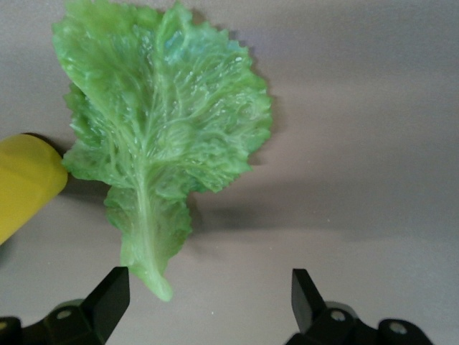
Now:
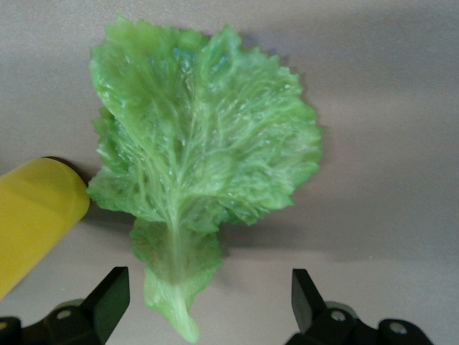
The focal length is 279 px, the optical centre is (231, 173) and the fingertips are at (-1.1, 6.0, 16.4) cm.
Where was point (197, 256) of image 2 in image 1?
[168, 221]
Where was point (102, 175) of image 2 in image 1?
[77, 149]
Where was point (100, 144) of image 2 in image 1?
[72, 119]
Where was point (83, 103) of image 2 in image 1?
[54, 80]
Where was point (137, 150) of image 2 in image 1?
[107, 123]
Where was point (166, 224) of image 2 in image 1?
[136, 190]
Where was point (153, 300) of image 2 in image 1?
[128, 263]
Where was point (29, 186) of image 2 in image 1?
[8, 158]
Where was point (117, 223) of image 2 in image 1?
[94, 196]
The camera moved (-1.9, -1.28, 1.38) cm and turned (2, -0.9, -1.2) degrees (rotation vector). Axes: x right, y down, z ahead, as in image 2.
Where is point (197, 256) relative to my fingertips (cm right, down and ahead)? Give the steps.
Match in image 1: (168, 221)
Lens distortion: small
Without the rotation = (168, 221) rotated by (-2, 0.9, 1.2) degrees = (171, 230)
Shift in x = 171 - 197 = -26 px
Pixels from centre = 171 - 231 = -60 px
Depth = (focal length × move right - pixels from centre × move ahead) / shift = (279 × (-1.9) - (-60) × 1.38) / (-26) = (-530.1 - (-82.8)) / (-26) = -447.3 / (-26) = 17.2 cm
Right of the camera = (x - centre x) × depth / focal length = (197 - 231) × 17.2 / 279 = -2.1 cm
Down from the camera = (y - centre y) × depth / focal length = (256 - 173) × 17.2 / 279 = 5.1 cm
From the fingertips = (right, down, depth) - fingertips = (-2.1, 5.1, 17.2) - (-1.1, 6.0, 16.4) = (-1.0, -0.9, 0.8) cm
Between the fingers? maybe
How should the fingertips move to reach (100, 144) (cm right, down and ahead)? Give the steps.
Match in image 1: (72, 119)
Lens distortion: small
Without the rotation = (72, 119) rotated by (-2, 0.9, 1.2) degrees = (80, 126)
Shift in x = 80 - 100 = -20 px
Pixels from centre = 80 - 231 = -151 px
Depth = (focal length × move right - pixels from centre × move ahead) / shift = (279 × (-1.9) - (-151) × 1.38) / (-20) = (-530.1 - (-208.38)) / (-20) = -321.72 / (-20) = 16.1 cm
Right of the camera = (x - centre x) × depth / focal length = (100 - 231) × 16.1 / 279 = -7.6 cm
Down from the camera = (y - centre y) × depth / focal length = (144 - 173) × 16.1 / 279 = -1.7 cm
From the fingertips = (right, down, depth) - fingertips = (-7.6, -1.7, 16.1) - (-1.1, 6.0, 16.4) = (-6.5, -7.7, -0.3) cm
Between the fingers? no
